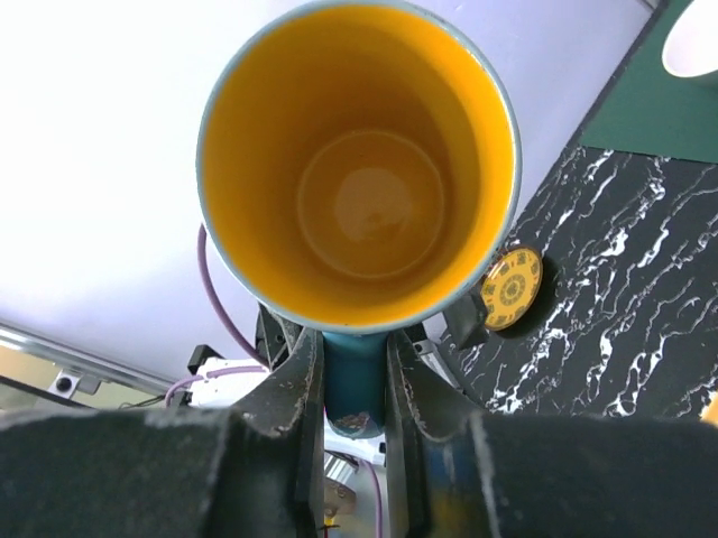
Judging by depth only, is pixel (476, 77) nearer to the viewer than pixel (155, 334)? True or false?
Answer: True.
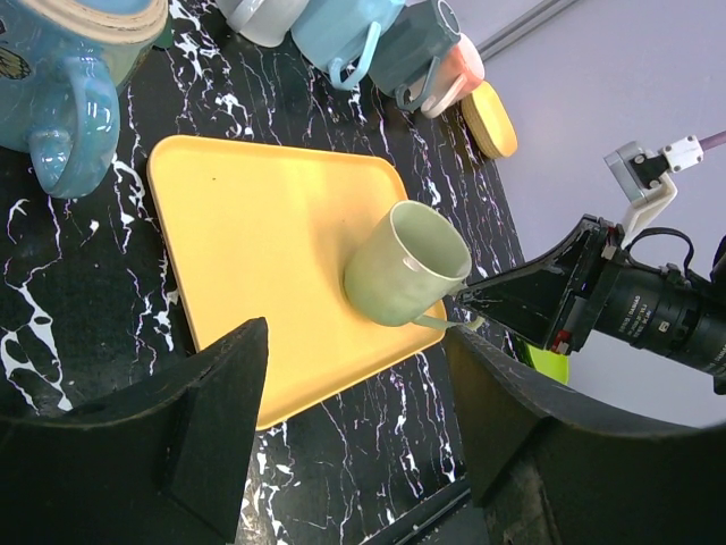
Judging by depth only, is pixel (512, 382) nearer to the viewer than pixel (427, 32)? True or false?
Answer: True.
